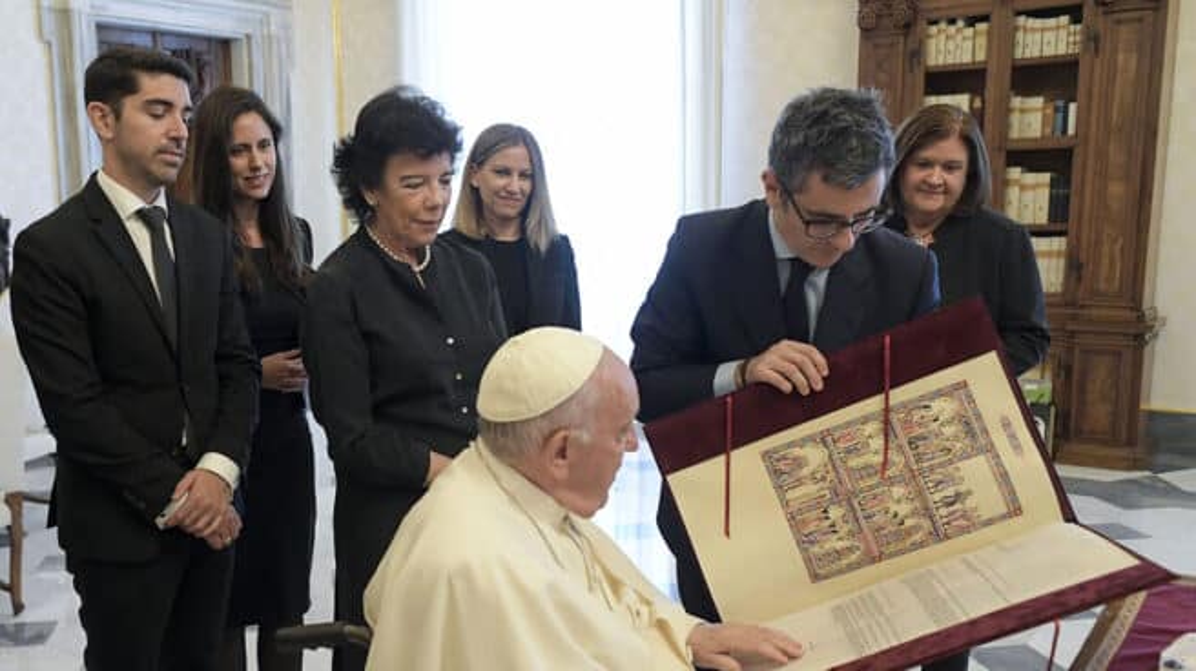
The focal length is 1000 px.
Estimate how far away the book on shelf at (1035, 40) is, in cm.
520.3
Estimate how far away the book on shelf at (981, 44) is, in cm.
533.2
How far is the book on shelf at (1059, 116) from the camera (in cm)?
524.6
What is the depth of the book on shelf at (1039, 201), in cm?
534.0
